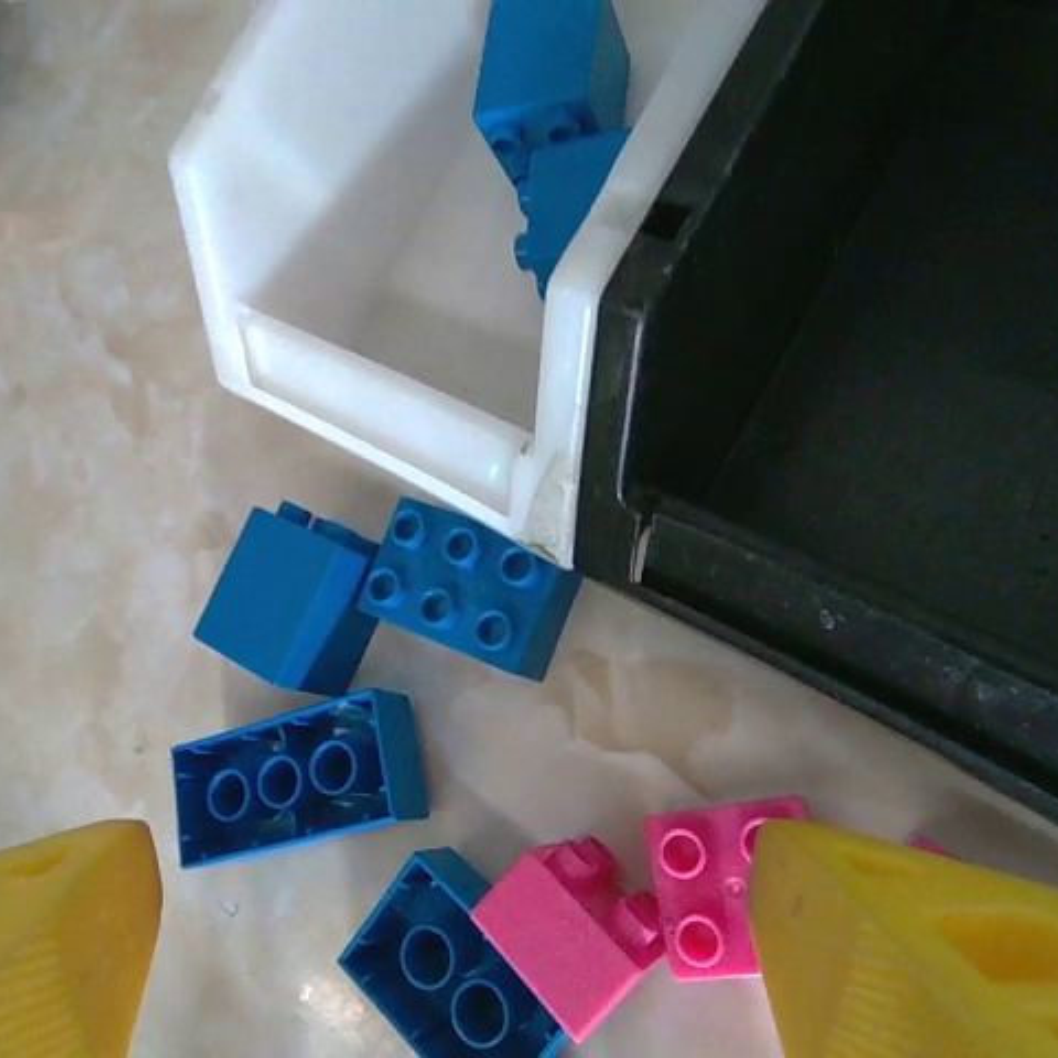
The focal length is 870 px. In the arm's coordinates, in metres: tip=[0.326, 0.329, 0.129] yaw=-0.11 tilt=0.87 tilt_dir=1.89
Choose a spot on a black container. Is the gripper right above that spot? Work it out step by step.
Black container: pixel (873, 417)
Going straight down, the gripper lands at: (659, 846)
Offset right in the picture ≈ 0.052 m
Offset up in the picture ≈ 0.091 m
Picture right, in the arm's axes = (cos(yaw), sin(yaw)) = (cos(-0.11), sin(-0.11)) = (0.994, -0.110)
Picture up, in the arm's axes = (-sin(yaw), cos(yaw)) = (0.110, 0.994)
Move = offset right * picture right + offset up * picture up = 0.052 * (0.994, -0.110) + 0.091 * (0.110, 0.994) = (0.062, 0.085) m
Goal = tip + move = (0.326, 0.329) + (0.062, 0.085) = (0.388, 0.414) m
Length of the move = sqrt(0.062^2 + 0.085^2) = 0.105 m
Lined up (within 0.02 m)? 0.105 >= 0.02, so no
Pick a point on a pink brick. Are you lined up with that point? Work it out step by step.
Pink brick: pixel (578, 942)
Going straight down, the gripper lands at: (659, 846)
Offset right in the picture ≈ -0.014 m
Offset up in the picture ≈ -0.018 m
Picture right, in the arm's axes = (cos(yaw), sin(yaw)) = (cos(-0.11), sin(-0.11)) = (0.994, -0.110)
Picture up, in the arm's axes = (-sin(yaw), cos(yaw)) = (0.110, 0.994)
Move = offset right * picture right + offset up * picture up = -0.014 * (0.994, -0.110) + (-0.018) * (0.110, 0.994) = (-0.016, -0.016) m
Goal = tip + move = (0.326, 0.329) + (-0.016, -0.016) = (0.310, 0.313) m
Length of the move = sqrt((-0.016)^2 + (-0.016)^2) = 0.023 m
Lined up (within 0.02 m)? 0.023 >= 0.02, so no
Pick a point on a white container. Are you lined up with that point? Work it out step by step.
White container: pixel (349, 208)
Going straight down, the gripper lands at: (659, 846)
Offset right in the picture ≈ -0.071 m
Offset up in the picture ≈ 0.170 m
Picture right, in the arm's axes = (cos(yaw), sin(yaw)) = (cos(-0.11), sin(-0.11)) = (0.994, -0.110)
Picture up, in the arm's axes = (-sin(yaw), cos(yaw)) = (0.110, 0.994)
Move = offset right * picture right + offset up * picture up = -0.071 * (0.994, -0.110) + 0.170 * (0.110, 0.994) = (-0.052, 0.177) m
Goal = tip + move = (0.326, 0.329) + (-0.052, 0.177) = (0.274, 0.506) m
Length of the move = sqrt((-0.052)^2 + 0.177^2) = 0.184 m
Lined up (within 0.02 m)? 0.184 >= 0.02, so no
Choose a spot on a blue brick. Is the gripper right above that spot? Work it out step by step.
Blue brick: pixel (329, 770)
Going straight down, the gripper lands at: (659, 846)
Offset right in the picture ≈ -0.081 m
Offset up in the picture ≈ 0.017 m
Picture right, in the arm's axes = (cos(yaw), sin(yaw)) = (cos(-0.11), sin(-0.11)) = (0.994, -0.110)
Picture up, in the arm's axes = (-sin(yaw), cos(yaw)) = (0.110, 0.994)
Move = offset right * picture right + offset up * picture up = -0.081 * (0.994, -0.110) + 0.017 * (0.110, 0.994) = (-0.079, 0.026) m
Goal = tip + move = (0.326, 0.329) + (-0.079, 0.026) = (0.247, 0.355) m
Length of the move = sqrt((-0.079)^2 + 0.026^2) = 0.083 m
Lined up (within 0.02 m)? 0.083 >= 0.02, so no
